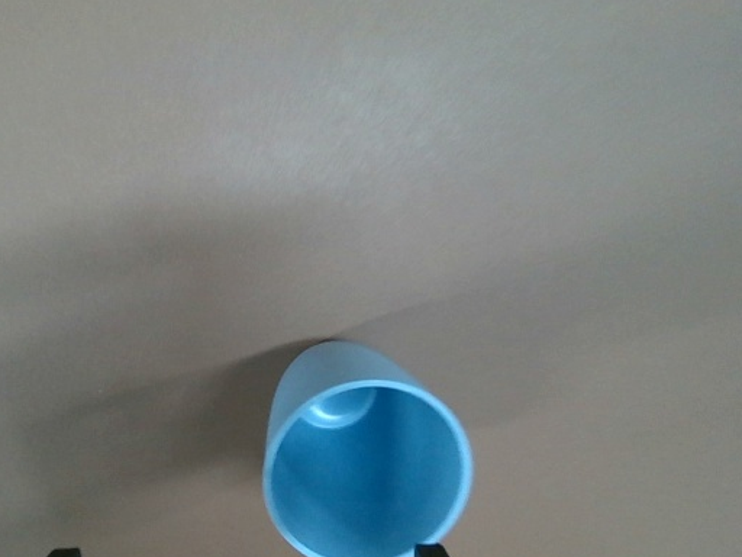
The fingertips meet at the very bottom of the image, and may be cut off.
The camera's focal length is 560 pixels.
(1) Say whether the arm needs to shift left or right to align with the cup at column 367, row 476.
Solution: That's right.
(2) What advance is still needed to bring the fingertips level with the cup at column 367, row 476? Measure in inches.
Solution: The cup at column 367, row 476 is 4.2 inches ahead.
